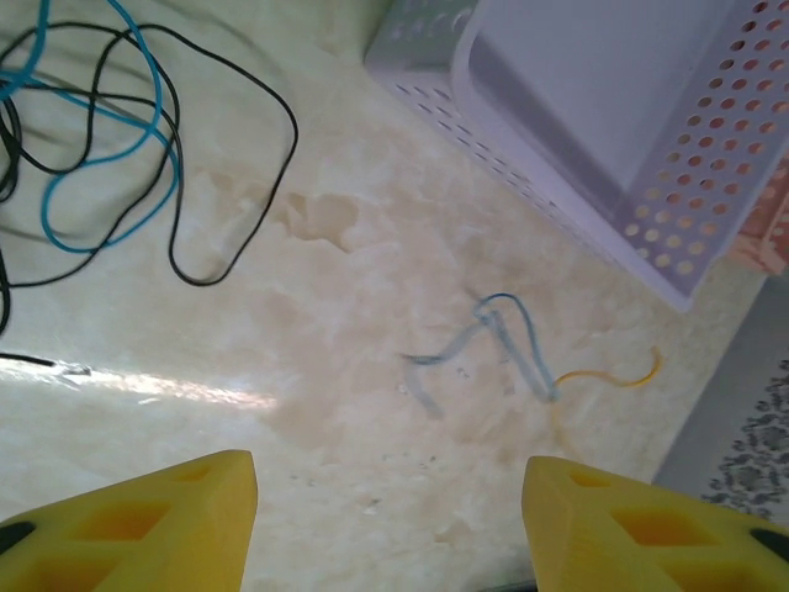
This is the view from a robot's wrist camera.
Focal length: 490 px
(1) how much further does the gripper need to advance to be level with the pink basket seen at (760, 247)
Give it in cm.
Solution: Ignoring sideways offset, the pink basket seen at (760, 247) is ahead of the fingertips along the approach axis by 25.8 cm.
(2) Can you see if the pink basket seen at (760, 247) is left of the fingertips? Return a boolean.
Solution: False
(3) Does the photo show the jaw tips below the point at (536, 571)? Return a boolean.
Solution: False.
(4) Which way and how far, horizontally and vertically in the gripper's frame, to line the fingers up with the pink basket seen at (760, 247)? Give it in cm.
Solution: To line the gripper up with the pink basket seen at (760, 247) in its own frame, it should move 26.5 cm right and 4.5 cm down.
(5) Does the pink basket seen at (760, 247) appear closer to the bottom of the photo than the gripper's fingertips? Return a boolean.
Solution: False.
